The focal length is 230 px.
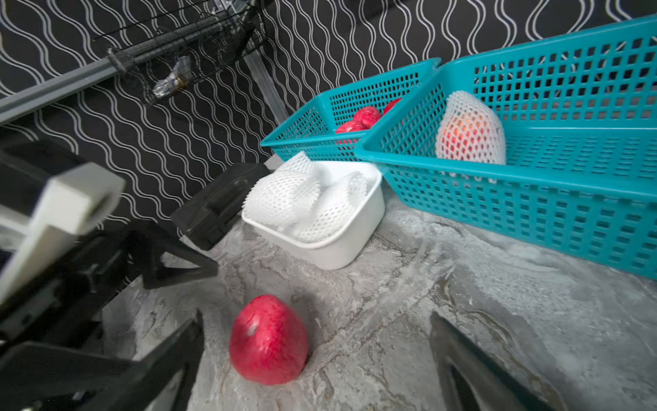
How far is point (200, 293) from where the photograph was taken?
40.6 cm

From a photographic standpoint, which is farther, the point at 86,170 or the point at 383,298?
the point at 383,298

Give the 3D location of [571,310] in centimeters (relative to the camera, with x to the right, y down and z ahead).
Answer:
(20.1, 8.1, 18.2)

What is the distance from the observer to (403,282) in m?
0.259

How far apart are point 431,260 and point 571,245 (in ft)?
0.373

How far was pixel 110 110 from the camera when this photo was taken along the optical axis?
54.5 cm

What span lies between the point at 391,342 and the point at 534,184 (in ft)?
0.558

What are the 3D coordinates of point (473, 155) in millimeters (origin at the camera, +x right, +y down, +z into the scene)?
(191, -52, 283)

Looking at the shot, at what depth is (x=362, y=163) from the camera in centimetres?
35.2

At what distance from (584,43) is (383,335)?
38.3 cm

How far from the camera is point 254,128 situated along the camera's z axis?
32.10 inches

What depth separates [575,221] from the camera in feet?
0.569

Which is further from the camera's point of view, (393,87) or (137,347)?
(393,87)

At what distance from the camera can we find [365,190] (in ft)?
1.068

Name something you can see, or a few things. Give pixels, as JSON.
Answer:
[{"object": "foam net", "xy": [469, 131]}]

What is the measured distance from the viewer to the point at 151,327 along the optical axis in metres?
0.397

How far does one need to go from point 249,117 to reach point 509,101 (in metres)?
0.709

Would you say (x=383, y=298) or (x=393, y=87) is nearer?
(x=383, y=298)
